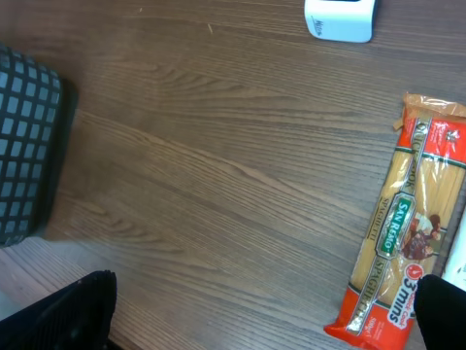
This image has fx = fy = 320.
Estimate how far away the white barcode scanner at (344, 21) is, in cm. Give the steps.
Actual size ≈ 8.8 cm
Edge pixels: (307, 21), (373, 21)
Size in pixels = 373 - 307 = 66 px
Distance = focal length × actual size / size in pixels = 320 × 8.8 / 66 = 42.7 cm
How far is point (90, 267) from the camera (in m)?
0.585
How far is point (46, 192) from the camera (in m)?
0.623
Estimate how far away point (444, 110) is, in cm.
36.1
